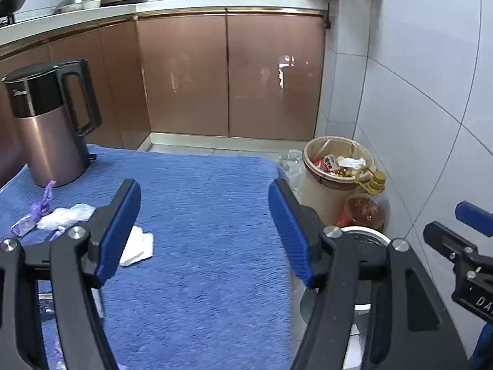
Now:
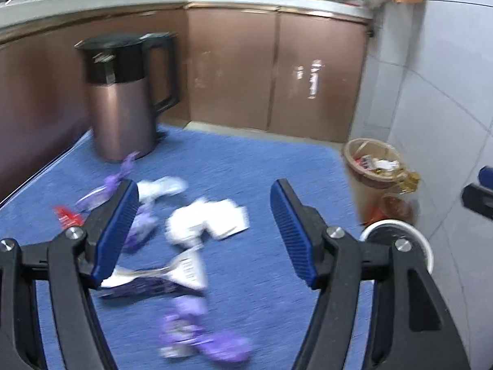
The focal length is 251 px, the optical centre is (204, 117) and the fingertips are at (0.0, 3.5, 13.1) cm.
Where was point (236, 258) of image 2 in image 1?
[140, 286]
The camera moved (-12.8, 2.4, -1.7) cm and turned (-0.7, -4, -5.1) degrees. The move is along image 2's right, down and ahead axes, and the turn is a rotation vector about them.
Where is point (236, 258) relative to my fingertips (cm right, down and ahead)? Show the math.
Match in image 1: (140, 286)
Lens distortion: too large to triangulate
Depth by eye: about 28.9 cm
Right of the camera: about 4.2 cm
Down from the camera: about 18.6 cm
From the fingertips = (right, down, depth) - fingertips = (4.2, 18.6, 28.9) - (0.0, 3.5, 13.1) = (4.2, 15.1, 15.8) cm
Between the fingers? no
